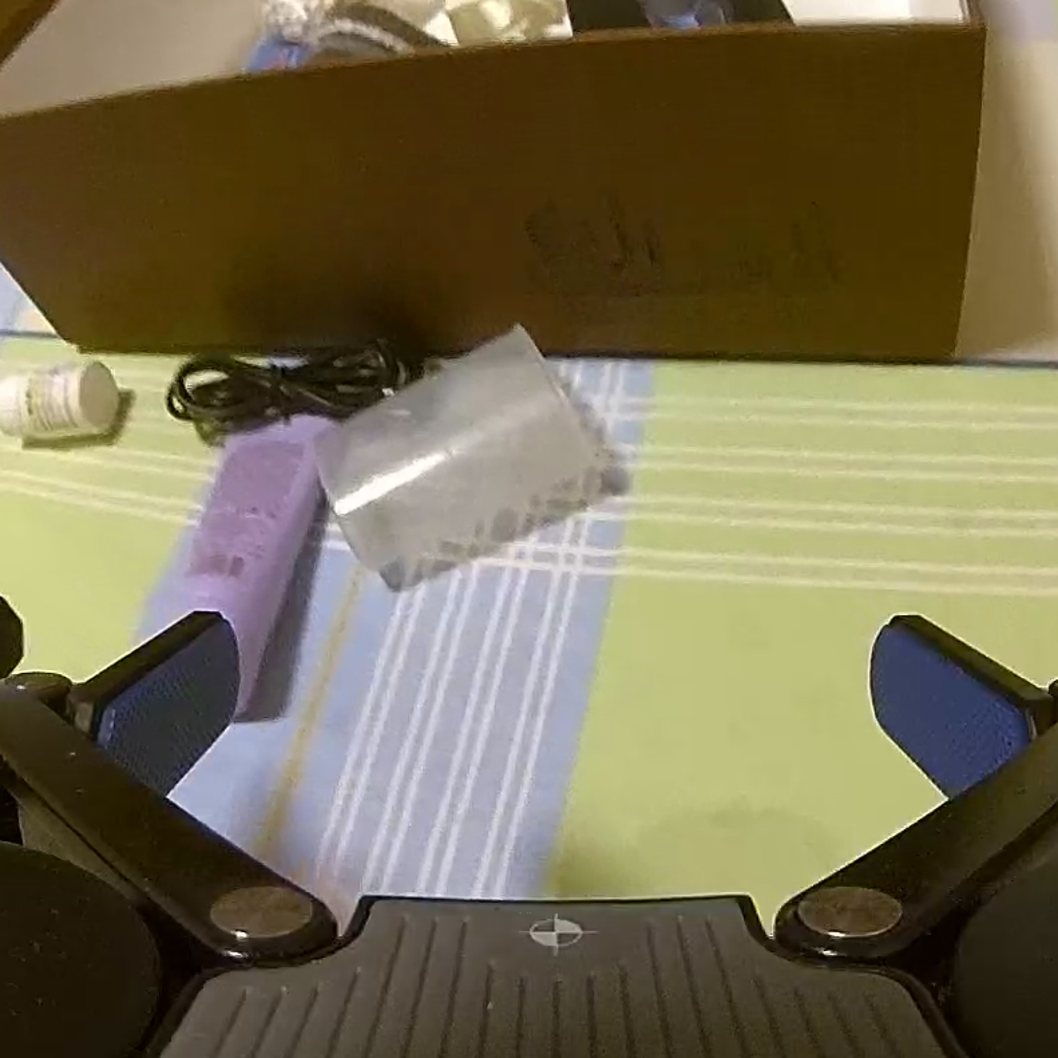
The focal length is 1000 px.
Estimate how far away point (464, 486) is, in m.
0.276
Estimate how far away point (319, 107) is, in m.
0.249
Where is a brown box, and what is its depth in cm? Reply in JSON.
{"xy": [745, 191], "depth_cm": 24.8}
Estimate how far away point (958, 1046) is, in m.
0.043
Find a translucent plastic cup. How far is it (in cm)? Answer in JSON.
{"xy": [478, 451], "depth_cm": 27.5}
